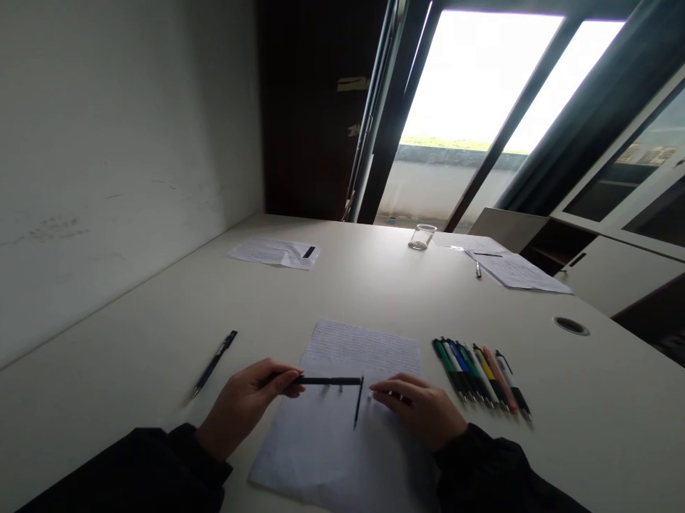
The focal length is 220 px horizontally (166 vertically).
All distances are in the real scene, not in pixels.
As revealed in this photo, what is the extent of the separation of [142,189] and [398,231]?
2.954 feet

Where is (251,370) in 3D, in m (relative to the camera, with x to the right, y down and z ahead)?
(-0.119, 0.198, 0.283)

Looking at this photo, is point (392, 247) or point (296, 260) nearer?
point (296, 260)

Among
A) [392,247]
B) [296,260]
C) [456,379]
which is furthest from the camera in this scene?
[392,247]

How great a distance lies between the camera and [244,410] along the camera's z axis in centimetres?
25.7

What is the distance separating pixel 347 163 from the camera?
1.021 metres

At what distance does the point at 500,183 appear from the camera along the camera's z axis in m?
2.074

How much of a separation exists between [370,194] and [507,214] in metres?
1.109

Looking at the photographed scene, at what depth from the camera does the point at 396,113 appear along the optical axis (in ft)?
5.098

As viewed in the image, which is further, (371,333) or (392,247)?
(392,247)

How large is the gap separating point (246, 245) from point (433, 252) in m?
0.716

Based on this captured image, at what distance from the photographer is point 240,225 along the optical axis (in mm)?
973

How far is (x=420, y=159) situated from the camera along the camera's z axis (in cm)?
191.6

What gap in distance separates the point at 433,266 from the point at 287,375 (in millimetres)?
688

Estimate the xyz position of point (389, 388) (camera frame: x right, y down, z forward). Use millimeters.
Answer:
(68, 254, 333)

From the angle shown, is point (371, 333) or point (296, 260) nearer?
point (371, 333)

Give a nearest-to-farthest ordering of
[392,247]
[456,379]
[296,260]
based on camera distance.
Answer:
1. [456,379]
2. [296,260]
3. [392,247]

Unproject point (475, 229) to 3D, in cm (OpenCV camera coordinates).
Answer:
(117.1, -32.1, 208.8)

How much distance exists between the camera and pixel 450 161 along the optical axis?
1890mm

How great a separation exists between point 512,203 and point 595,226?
51.3 centimetres

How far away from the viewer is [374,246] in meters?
0.919

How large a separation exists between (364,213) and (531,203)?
1259 mm

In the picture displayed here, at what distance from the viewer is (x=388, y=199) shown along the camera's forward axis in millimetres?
2997
